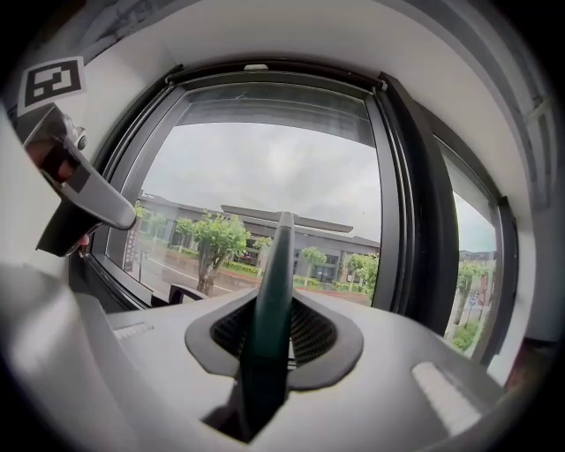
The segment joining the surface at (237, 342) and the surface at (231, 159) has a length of 37.8 cm.
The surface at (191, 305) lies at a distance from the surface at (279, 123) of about 44.9 cm.
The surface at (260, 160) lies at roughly 32.7 cm from the camera.
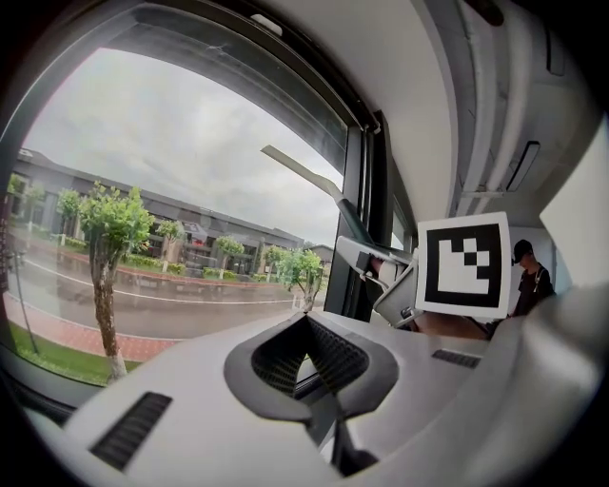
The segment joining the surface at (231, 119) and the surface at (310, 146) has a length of 20.0 cm.
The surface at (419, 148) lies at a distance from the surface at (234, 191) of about 83.0 cm.
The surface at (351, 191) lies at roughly 35.9 cm from the camera.
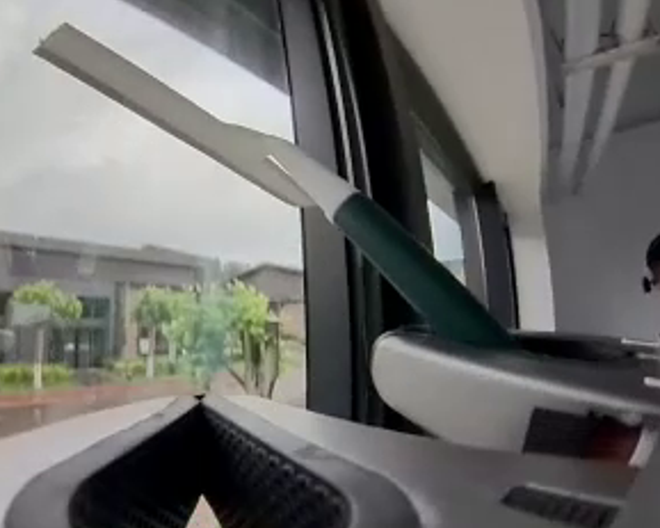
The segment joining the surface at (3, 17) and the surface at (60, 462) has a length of 31.7 cm.
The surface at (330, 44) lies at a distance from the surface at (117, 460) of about 47.8 cm.
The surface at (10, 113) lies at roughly 16.1 cm from the camera.
